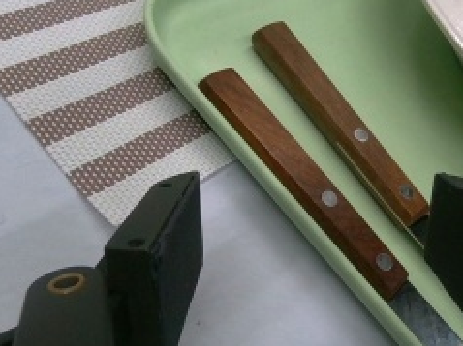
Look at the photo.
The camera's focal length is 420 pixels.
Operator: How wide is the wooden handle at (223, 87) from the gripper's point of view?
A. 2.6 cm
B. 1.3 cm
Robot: B. 1.3 cm
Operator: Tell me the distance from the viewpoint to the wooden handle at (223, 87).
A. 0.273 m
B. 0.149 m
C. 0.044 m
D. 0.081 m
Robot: B. 0.149 m
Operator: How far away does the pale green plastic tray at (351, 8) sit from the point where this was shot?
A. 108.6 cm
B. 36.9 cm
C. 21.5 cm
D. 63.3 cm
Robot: C. 21.5 cm
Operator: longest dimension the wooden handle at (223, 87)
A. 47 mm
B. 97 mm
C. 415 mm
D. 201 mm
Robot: B. 97 mm
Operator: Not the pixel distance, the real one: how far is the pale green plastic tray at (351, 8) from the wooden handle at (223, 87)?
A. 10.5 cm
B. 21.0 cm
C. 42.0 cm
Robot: A. 10.5 cm
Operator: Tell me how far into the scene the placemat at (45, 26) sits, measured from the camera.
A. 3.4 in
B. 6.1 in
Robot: B. 6.1 in
